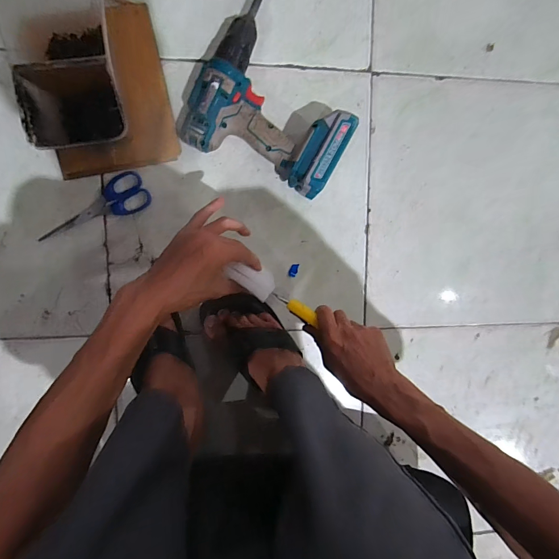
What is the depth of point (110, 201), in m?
0.476
